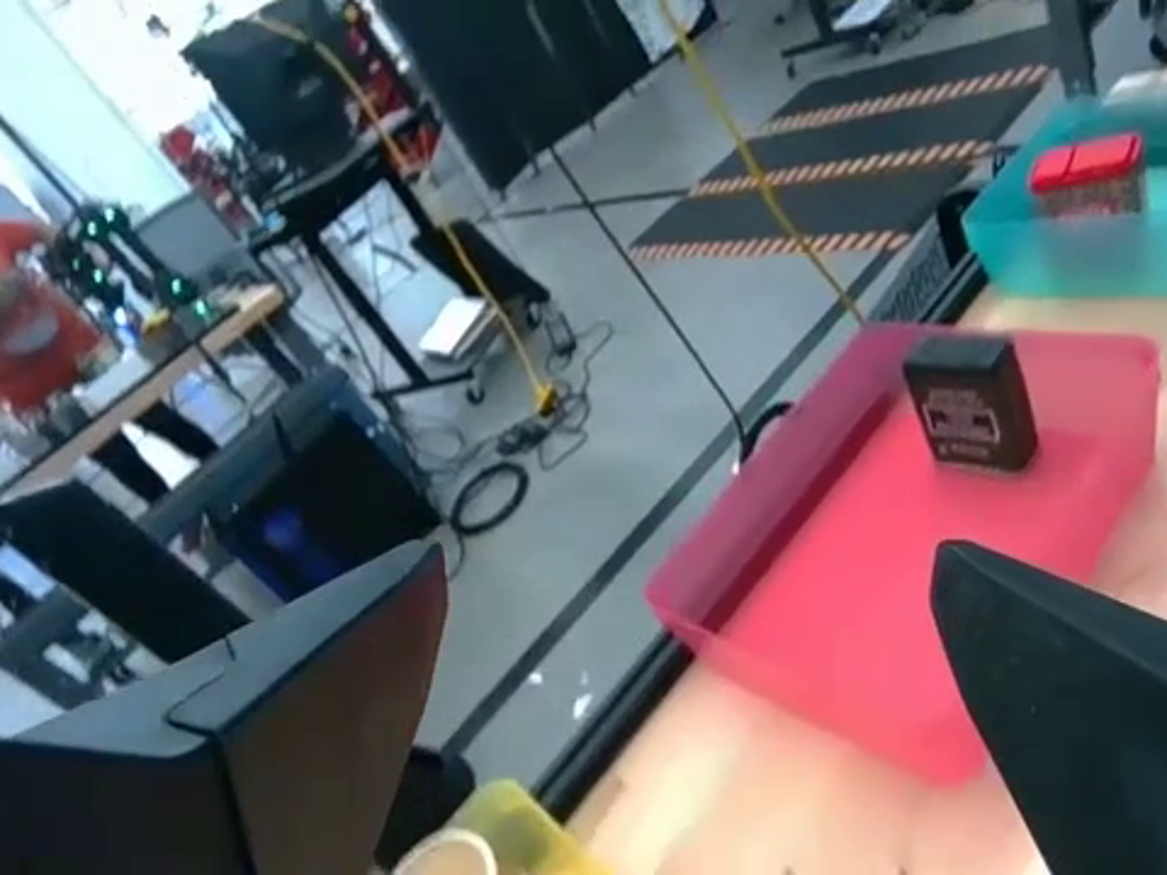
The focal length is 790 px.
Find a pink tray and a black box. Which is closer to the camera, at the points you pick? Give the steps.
Pink tray: pixel (791, 584), depth ≈ 48.3 cm
Black box: pixel (963, 365), depth ≈ 43.4 cm
Depths: 43.4 < 48.3
Closer to the camera: black box
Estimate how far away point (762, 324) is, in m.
2.533
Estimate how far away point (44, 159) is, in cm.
387.6
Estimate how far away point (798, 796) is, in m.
0.383
